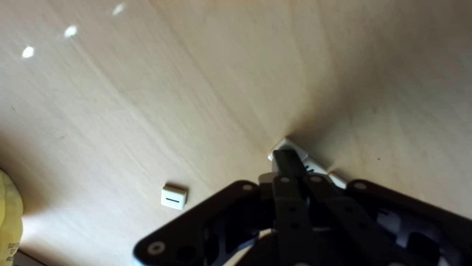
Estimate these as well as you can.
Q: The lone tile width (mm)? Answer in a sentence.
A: A grasp on the lone tile requires a jaw opening of about 18 millimetres.
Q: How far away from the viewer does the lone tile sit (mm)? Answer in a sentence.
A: The lone tile is at a depth of 206 millimetres.
